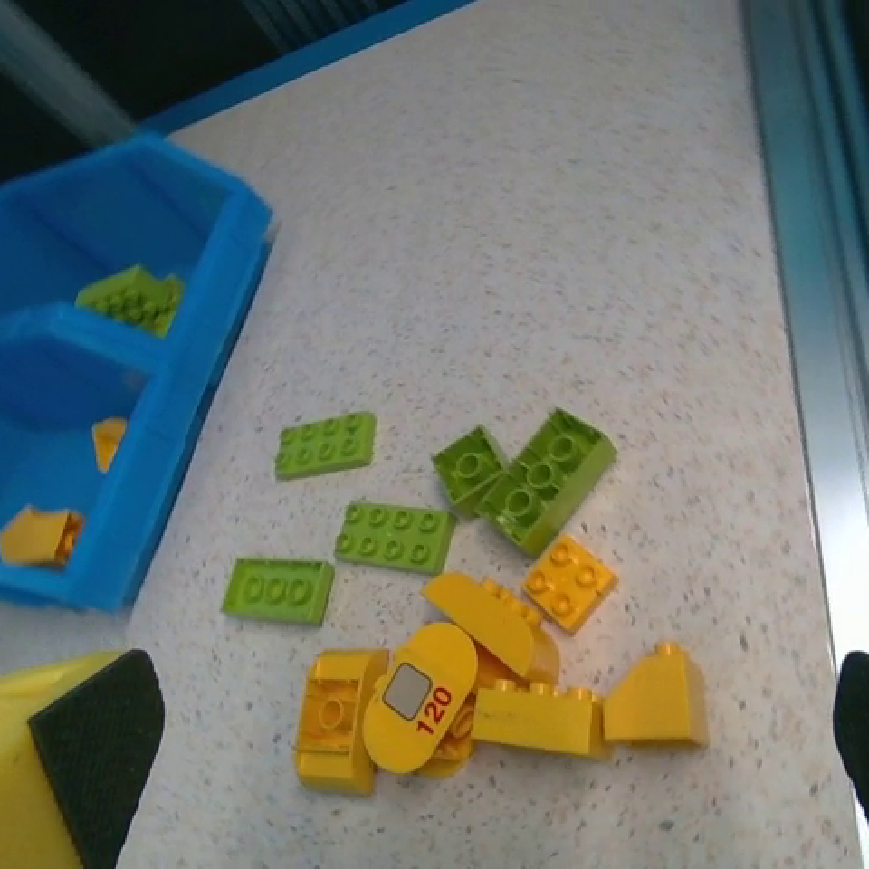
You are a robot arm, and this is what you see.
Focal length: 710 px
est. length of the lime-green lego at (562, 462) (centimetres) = 6
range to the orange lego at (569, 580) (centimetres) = 31
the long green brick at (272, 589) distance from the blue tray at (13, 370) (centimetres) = 26
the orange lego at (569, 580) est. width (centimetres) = 3
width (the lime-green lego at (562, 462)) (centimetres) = 4
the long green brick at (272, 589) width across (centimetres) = 3
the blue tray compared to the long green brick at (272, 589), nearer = long green brick
